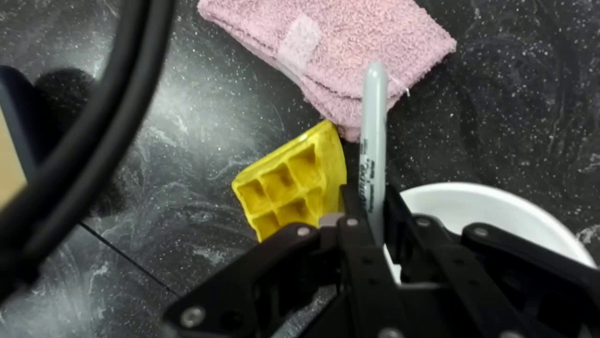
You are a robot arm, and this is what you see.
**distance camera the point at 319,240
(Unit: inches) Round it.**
5 in

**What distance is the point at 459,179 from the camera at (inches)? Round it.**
8 in

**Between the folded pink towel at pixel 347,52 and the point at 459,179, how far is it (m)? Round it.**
0.10 m

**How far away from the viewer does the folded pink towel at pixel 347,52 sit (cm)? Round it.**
19 cm

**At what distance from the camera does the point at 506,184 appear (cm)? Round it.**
20 cm

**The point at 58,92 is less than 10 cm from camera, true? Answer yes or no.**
no

